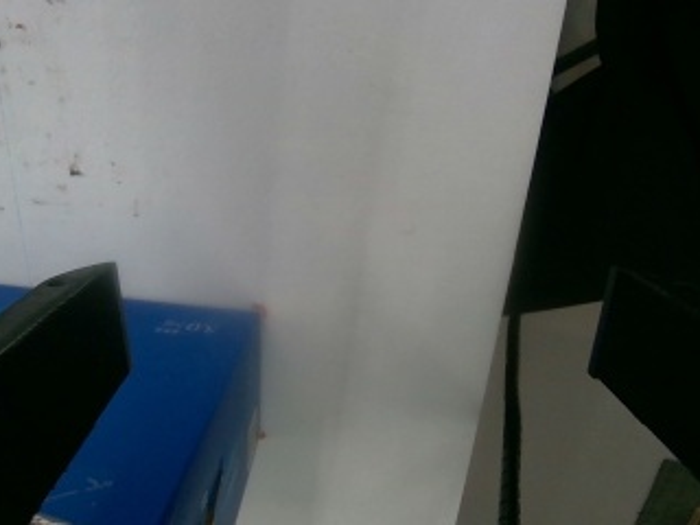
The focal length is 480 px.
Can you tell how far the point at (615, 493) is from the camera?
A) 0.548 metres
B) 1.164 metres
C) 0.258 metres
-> B)
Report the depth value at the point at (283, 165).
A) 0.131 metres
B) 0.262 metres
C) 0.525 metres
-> B)
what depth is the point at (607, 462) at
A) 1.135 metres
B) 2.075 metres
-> A)
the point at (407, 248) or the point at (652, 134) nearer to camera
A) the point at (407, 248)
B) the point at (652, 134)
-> A)
